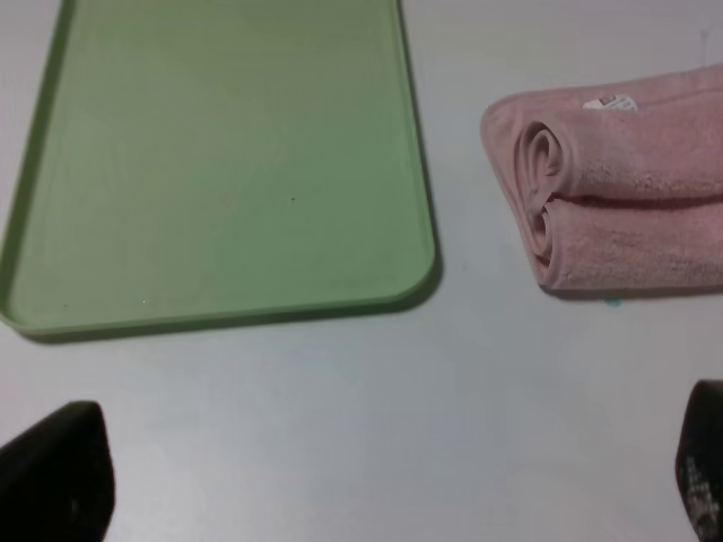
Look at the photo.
The camera sees the point at (502, 503) at a depth of 0.338 m.
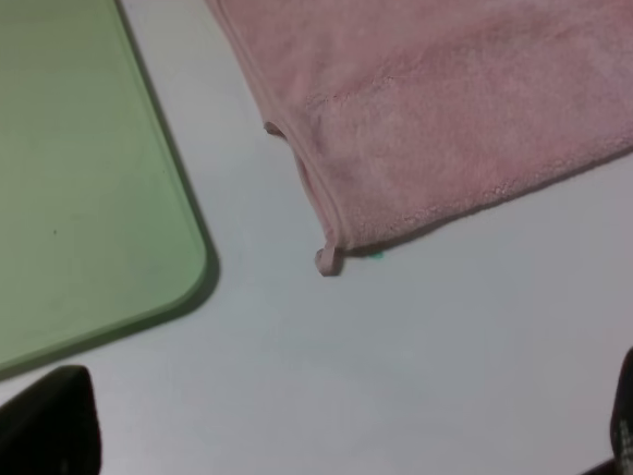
The camera sees the point at (406, 147) at a depth of 0.442 m.
